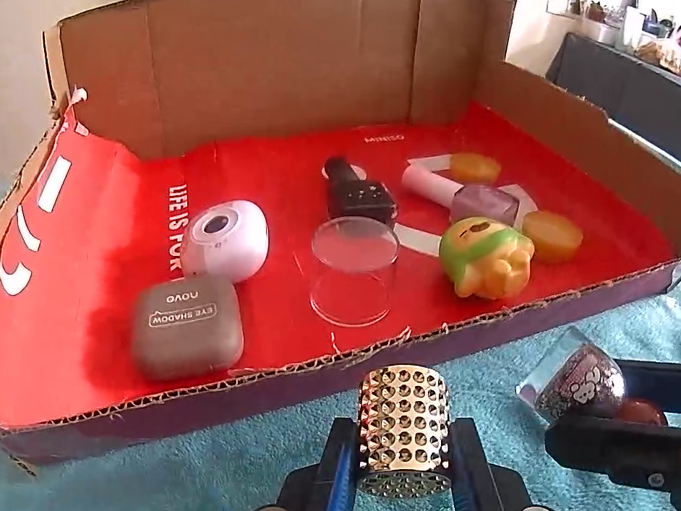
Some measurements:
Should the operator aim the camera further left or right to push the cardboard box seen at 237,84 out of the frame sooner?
Right.
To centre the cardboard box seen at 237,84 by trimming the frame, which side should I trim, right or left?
Right.
